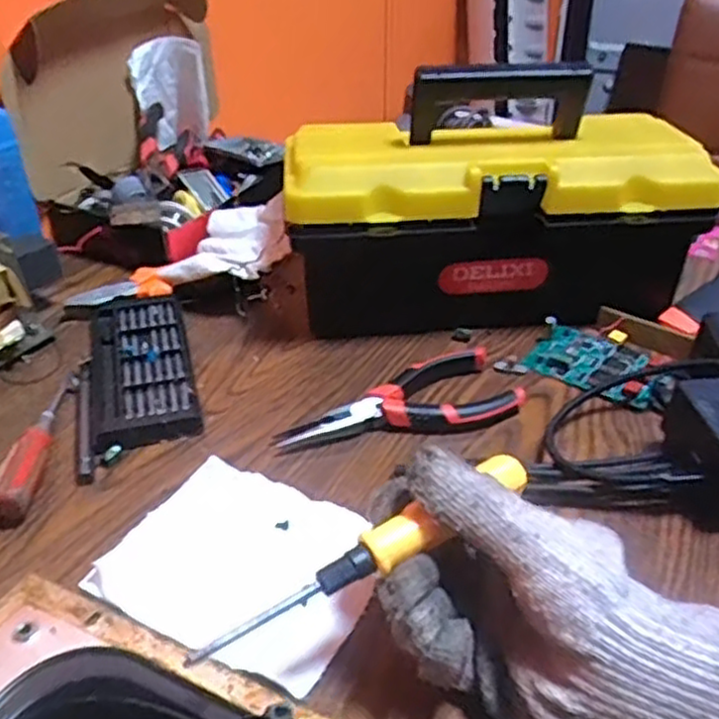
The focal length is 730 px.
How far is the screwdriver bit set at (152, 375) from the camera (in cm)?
50.0
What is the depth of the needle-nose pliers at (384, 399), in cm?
46.1
